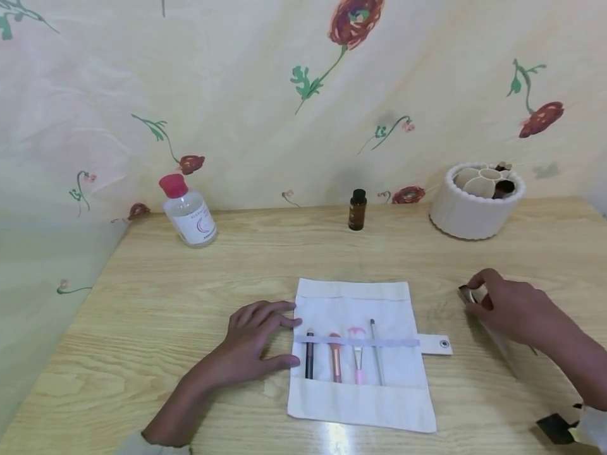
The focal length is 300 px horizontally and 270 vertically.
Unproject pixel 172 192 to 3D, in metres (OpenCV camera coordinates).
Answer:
(-0.238, -0.070, 0.529)

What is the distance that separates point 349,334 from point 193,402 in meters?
0.239

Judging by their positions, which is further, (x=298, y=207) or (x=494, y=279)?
(x=298, y=207)

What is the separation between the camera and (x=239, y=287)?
21.76 inches

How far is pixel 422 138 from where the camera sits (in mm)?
552

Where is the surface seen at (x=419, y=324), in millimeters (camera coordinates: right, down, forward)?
(182, 169, 487)

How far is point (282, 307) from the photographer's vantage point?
0.490 m

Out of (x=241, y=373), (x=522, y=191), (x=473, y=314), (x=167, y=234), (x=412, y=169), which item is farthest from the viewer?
(x=167, y=234)

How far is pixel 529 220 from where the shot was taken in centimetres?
60.5

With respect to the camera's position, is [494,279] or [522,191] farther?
[522,191]

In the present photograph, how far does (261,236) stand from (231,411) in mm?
352

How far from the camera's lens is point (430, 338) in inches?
17.95

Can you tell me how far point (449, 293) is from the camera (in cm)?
51.6

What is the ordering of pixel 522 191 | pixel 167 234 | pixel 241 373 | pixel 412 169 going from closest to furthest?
pixel 241 373
pixel 522 191
pixel 412 169
pixel 167 234

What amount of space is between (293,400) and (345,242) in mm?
324

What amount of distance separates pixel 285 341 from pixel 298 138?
0.382 m

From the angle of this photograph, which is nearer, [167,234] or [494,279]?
[494,279]

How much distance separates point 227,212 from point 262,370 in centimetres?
40.8

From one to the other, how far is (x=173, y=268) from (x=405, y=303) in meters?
0.446

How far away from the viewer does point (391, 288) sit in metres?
0.523

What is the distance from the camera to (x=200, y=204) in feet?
1.872

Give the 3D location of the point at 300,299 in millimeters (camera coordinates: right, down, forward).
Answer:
(-6, 139, 521)

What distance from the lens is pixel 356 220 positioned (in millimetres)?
615
